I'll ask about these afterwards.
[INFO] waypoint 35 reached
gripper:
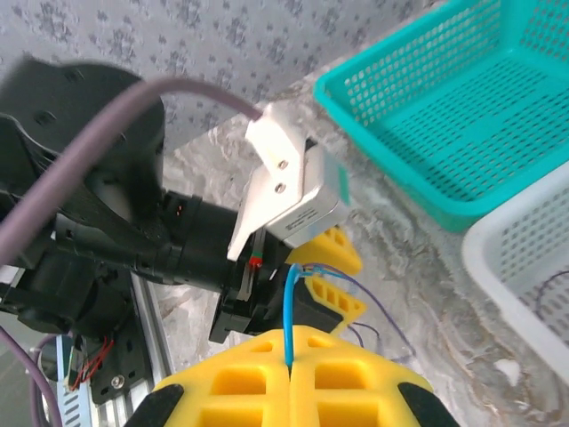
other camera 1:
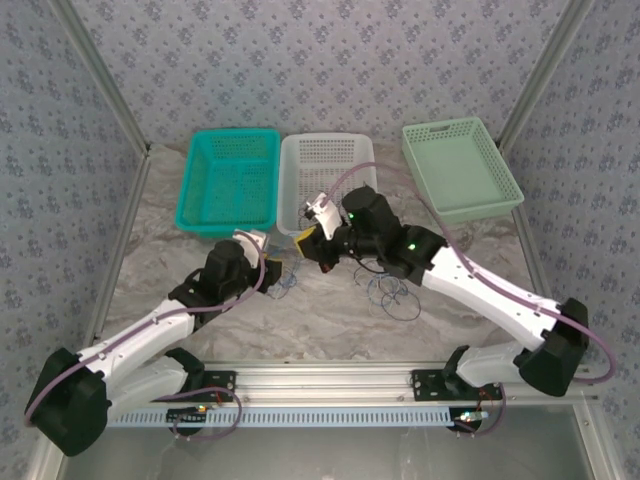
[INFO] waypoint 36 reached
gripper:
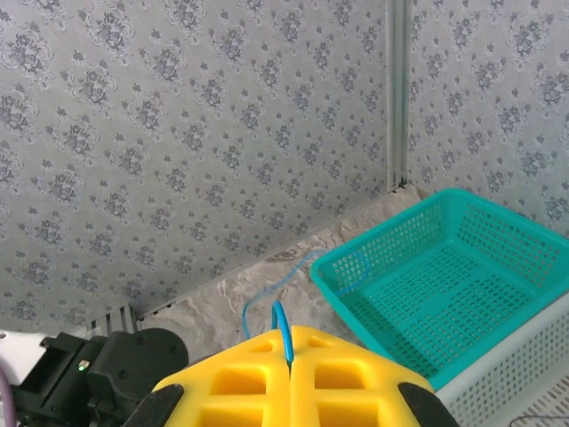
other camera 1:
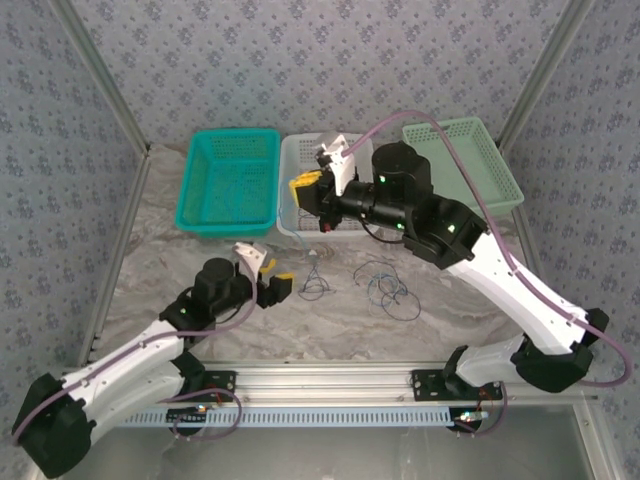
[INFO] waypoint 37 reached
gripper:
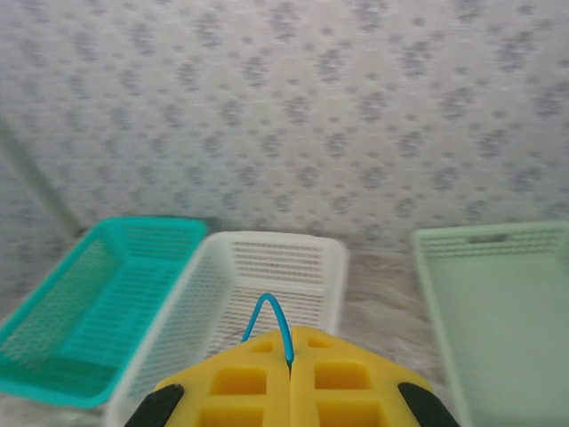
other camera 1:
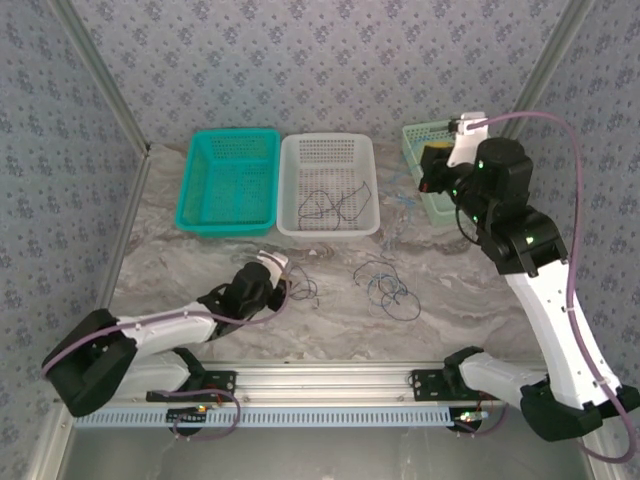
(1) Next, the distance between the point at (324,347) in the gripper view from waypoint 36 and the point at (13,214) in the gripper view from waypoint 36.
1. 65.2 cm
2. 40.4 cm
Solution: 1. 65.2 cm
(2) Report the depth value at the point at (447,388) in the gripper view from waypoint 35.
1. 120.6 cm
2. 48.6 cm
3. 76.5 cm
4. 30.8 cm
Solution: 4. 30.8 cm
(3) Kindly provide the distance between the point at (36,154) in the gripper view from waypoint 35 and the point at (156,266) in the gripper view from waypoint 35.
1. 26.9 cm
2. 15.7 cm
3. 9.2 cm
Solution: 3. 9.2 cm
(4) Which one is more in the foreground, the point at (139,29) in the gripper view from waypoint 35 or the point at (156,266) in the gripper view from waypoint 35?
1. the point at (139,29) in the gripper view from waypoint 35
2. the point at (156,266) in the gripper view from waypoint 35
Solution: 2. the point at (156,266) in the gripper view from waypoint 35
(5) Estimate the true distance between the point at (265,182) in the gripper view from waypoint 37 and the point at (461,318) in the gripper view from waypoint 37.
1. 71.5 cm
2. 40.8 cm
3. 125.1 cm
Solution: 2. 40.8 cm
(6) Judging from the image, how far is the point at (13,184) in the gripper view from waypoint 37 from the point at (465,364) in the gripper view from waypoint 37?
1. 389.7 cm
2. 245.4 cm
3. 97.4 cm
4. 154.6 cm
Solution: 3. 97.4 cm
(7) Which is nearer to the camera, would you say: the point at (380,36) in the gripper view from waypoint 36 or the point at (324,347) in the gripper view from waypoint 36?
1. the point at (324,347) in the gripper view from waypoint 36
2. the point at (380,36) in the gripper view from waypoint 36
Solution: 1. the point at (324,347) in the gripper view from waypoint 36
